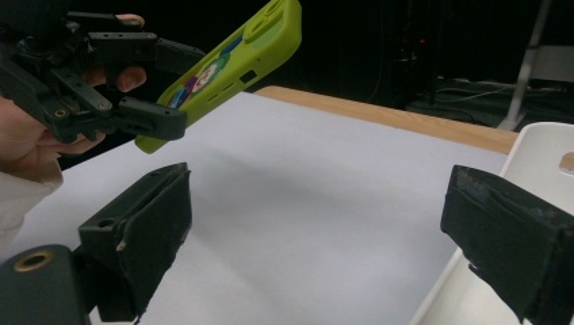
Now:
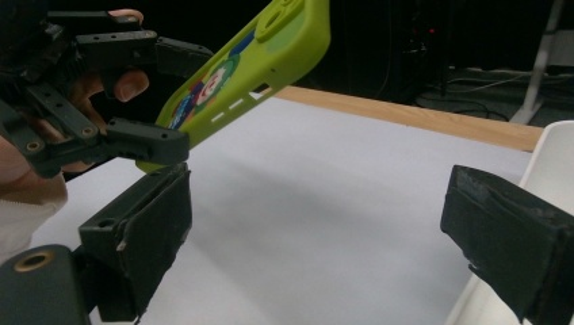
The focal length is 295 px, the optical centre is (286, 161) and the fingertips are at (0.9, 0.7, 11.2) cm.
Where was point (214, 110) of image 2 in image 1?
[208, 94]
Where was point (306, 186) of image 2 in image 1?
[298, 180]
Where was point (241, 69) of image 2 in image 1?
[231, 63]
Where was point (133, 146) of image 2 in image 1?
[140, 121]
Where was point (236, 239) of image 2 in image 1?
[232, 227]
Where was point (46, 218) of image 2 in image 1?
[43, 197]
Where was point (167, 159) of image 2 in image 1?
[167, 133]
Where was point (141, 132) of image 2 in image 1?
[148, 108]
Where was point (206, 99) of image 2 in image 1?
[201, 87]
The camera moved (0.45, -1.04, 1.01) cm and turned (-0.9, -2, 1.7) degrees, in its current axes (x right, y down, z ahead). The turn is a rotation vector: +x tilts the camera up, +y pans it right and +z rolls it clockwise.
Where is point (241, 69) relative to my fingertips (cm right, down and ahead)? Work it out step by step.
In image 1: (231, 63)
Lens distortion: small
Corrected for the turn = (231, 63) rotated by (0.9, 2, -1.7) degrees = (238, 60)
Parallax in y = 60 − 69 = -9 px, too small to triangulate
Depth ≈ 14.7 cm
Right of the camera = (x − centre x) × depth ÷ focal length = (241 − 286) × 14.7 ÷ 295 = -2.2 cm
Down from the camera = (y − centre y) × depth ÷ focal length = (69 − 161) × 14.7 ÷ 295 = -4.6 cm
From the fingertips = (right, down, depth) − fingertips = (-2.2, -4.6, 14.7) − (0.9, 0.7, 11.2) = (-3.1, -5.3, 3.5) cm
Would the fingertips close on that exact spot? no
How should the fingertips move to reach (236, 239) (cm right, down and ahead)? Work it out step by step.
In image 1: (232, 227)
Lens distortion: small, but there's too little parallax to triangulate reliably
Depth ≈ 31.8 cm
Right of the camera = (x − centre x) × depth ÷ focal length = (236 − 286) × 31.8 ÷ 295 = -5.4 cm
Down from the camera = (y − centre y) × depth ÷ focal length = (239 − 161) × 31.8 ÷ 295 = 8.4 cm
From the fingertips = (right, down, depth) − fingertips = (-5.4, 8.4, 31.8) − (0.9, 0.7, 11.2) = (-6.3, 7.7, 20.6) cm
Would the fingertips close on that exact spot? no
